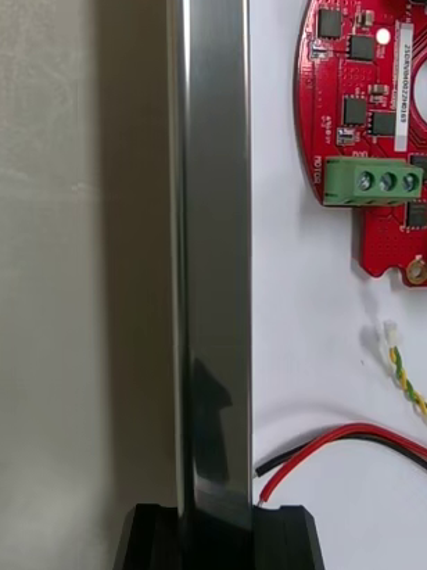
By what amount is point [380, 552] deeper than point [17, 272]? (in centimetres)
6.3 cm.
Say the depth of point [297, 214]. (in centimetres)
13.6 cm.
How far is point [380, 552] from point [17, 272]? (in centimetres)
13.4 cm.
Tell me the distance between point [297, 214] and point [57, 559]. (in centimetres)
9.3 cm.
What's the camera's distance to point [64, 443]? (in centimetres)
11.1 cm.
